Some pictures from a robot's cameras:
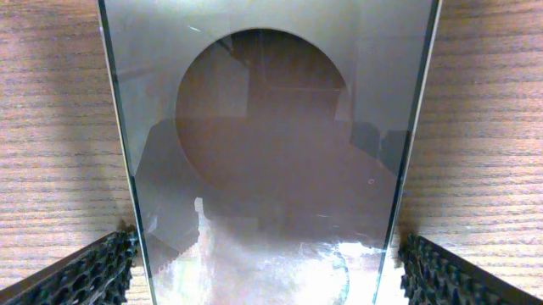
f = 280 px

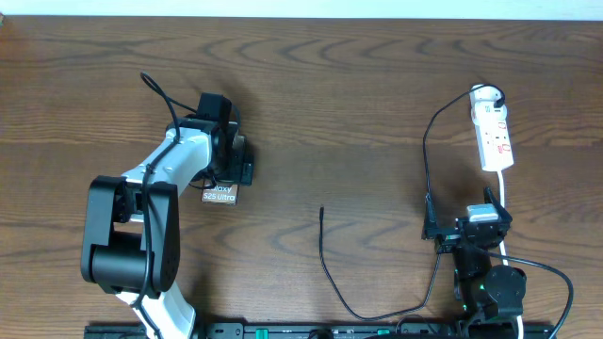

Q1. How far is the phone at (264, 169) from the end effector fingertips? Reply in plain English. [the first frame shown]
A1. It's 3.3 centimeters.

